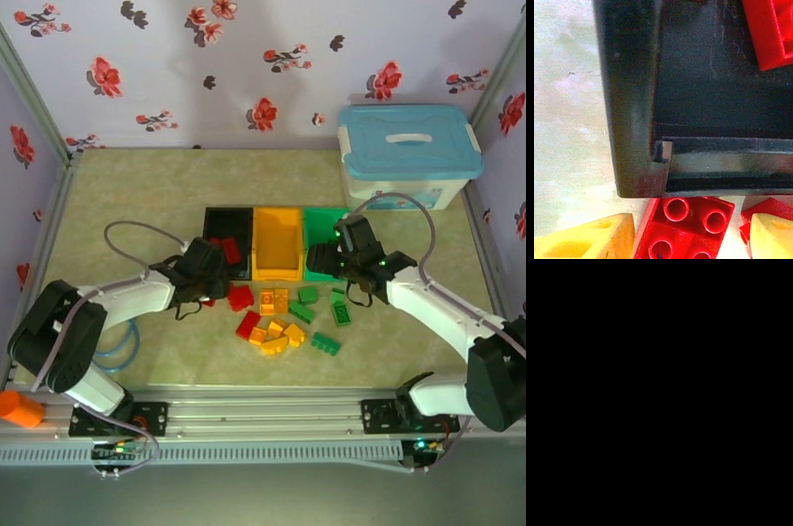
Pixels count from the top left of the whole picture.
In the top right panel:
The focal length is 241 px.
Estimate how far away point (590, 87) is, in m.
0.10
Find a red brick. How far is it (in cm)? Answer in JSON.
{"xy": [680, 246], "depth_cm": 9.1}
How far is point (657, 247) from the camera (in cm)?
9.0
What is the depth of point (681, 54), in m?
0.11
